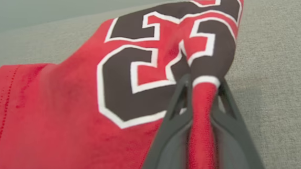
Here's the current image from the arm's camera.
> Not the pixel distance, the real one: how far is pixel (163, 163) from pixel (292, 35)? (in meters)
0.228m
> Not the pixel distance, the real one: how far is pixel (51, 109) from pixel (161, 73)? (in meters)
0.091m
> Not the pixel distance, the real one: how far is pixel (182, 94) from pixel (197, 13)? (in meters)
0.051m
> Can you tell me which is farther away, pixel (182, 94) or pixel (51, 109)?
pixel (51, 109)
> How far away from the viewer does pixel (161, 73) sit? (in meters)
0.118m
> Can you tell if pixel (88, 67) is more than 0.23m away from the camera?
no
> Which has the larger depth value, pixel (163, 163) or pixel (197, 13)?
pixel (197, 13)
